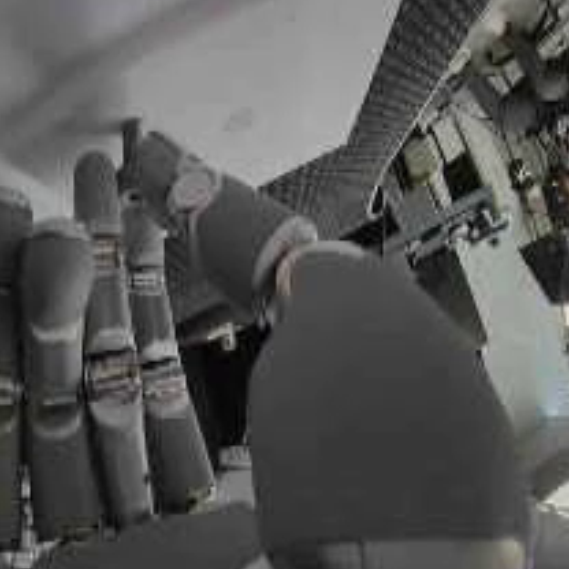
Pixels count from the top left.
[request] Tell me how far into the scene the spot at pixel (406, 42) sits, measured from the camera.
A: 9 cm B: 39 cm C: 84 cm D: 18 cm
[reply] D: 18 cm
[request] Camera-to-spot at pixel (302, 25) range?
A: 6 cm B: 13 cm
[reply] B: 13 cm
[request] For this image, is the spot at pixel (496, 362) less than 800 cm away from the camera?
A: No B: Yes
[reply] B: Yes
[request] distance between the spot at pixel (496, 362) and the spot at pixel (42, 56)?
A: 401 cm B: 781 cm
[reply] A: 401 cm
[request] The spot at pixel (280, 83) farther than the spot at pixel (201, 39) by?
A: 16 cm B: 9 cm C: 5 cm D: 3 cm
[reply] C: 5 cm
